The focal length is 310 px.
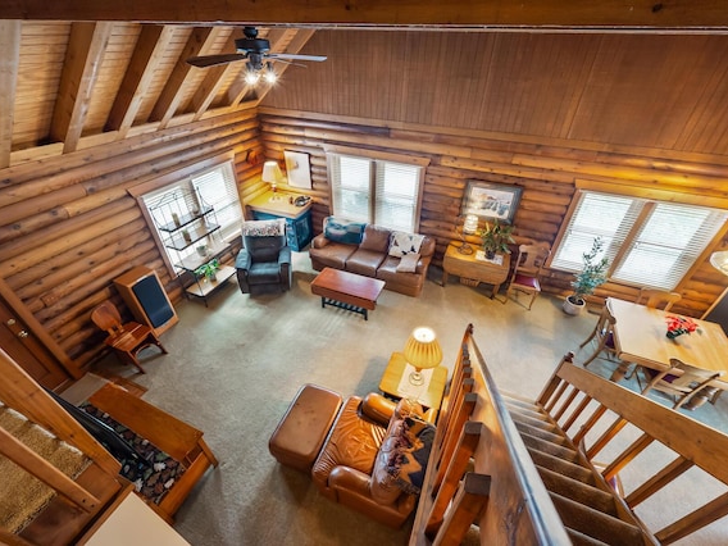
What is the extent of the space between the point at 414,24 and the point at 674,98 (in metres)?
4.00

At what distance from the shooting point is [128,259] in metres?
4.43

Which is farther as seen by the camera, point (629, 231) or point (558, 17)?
point (629, 231)

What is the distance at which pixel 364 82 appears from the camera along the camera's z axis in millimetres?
4899

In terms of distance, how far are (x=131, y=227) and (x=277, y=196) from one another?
2.82 meters

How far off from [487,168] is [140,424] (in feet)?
17.6

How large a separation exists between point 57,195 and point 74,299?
4.08 ft

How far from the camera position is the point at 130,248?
14.5ft

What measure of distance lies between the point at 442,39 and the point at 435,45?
12 centimetres

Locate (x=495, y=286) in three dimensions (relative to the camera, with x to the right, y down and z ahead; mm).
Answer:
(2208, 225, 5234)

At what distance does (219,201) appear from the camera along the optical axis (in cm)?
584

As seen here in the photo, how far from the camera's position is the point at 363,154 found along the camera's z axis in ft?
18.1

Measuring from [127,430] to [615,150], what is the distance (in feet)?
21.3

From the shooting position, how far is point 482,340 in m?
4.64

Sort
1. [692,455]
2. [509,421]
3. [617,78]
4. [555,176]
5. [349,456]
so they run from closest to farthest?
1. [509,421]
2. [692,455]
3. [349,456]
4. [617,78]
5. [555,176]

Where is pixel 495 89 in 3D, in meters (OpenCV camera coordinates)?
(1.79, -2.49, 4.24)

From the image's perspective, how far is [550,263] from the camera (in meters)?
5.21

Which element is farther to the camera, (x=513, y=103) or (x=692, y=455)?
(x=513, y=103)

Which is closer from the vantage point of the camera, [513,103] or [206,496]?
[206,496]

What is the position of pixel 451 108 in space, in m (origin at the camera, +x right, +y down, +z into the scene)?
(1.29, -2.40, 4.58)

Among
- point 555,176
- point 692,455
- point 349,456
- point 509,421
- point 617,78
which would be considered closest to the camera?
point 509,421

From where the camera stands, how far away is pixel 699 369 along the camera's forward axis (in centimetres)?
315

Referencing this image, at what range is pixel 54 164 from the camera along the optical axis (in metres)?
3.43
